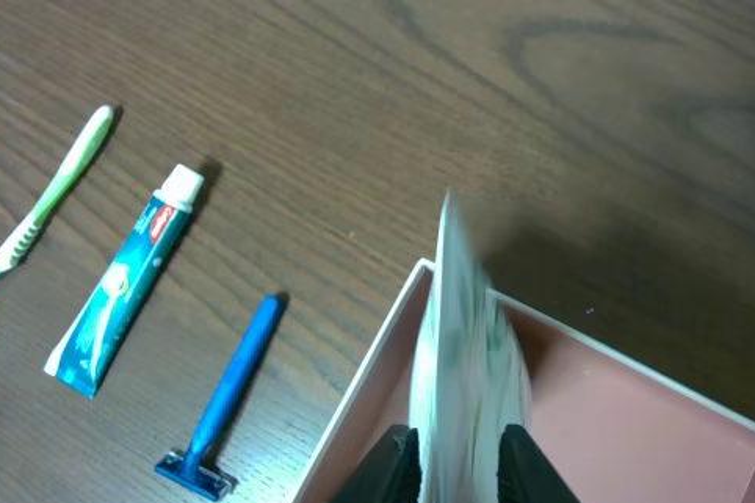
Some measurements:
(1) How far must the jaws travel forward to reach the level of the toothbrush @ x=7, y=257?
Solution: roughly 0.213 metres
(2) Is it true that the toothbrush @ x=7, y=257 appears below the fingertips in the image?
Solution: no
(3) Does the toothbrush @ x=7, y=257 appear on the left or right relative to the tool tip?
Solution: left
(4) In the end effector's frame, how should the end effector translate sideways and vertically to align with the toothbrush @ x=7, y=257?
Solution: left by 0.275 metres / down by 0.045 metres
